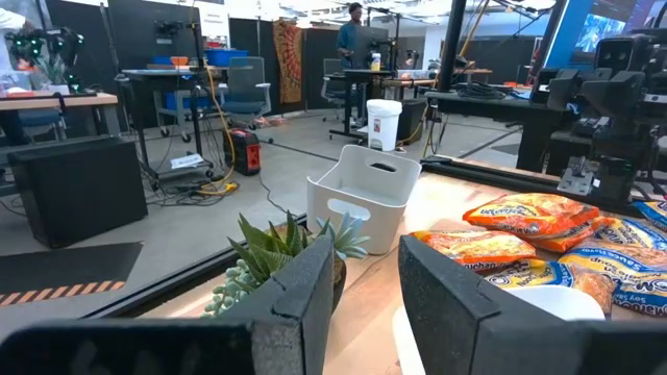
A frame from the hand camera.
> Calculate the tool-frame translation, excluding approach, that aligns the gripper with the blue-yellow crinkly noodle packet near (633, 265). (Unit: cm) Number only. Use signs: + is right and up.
34, -16
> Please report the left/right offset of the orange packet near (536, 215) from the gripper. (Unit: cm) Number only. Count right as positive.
26
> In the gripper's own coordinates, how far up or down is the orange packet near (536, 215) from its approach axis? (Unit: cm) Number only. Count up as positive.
-13
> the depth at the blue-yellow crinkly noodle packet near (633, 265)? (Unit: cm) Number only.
39
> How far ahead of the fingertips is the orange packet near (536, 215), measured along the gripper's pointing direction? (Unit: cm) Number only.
31
